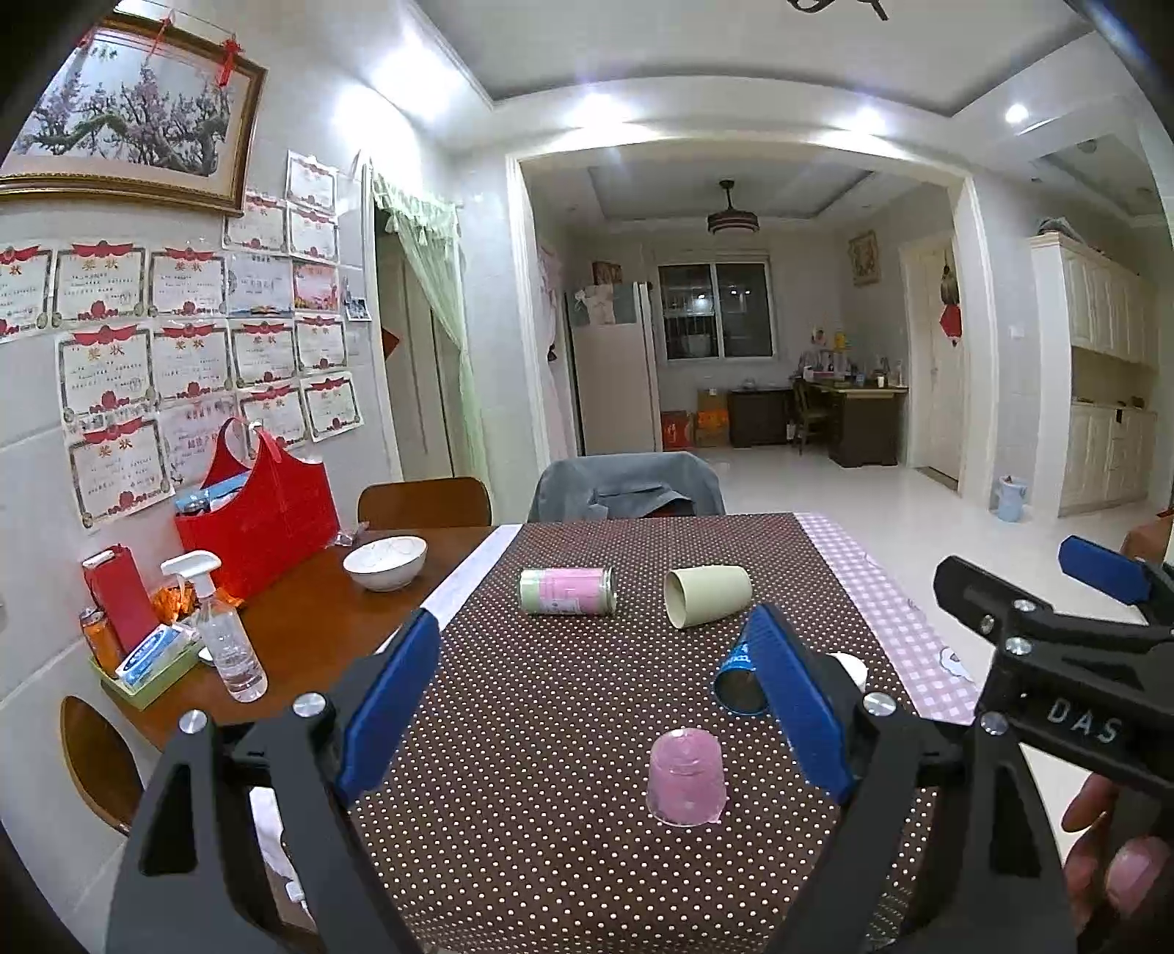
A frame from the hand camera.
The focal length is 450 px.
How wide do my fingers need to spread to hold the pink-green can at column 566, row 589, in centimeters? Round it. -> Roughly 7 centimeters.
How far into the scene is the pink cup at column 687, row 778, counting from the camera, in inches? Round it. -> Depth: 11 inches.
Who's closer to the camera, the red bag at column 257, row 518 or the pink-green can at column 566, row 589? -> The pink-green can, by the look of it.
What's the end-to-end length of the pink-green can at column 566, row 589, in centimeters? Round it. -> 13 centimeters.
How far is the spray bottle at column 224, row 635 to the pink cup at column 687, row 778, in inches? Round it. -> Looks like 22 inches.
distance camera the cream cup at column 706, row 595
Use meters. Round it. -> Estimated at 0.55 meters.
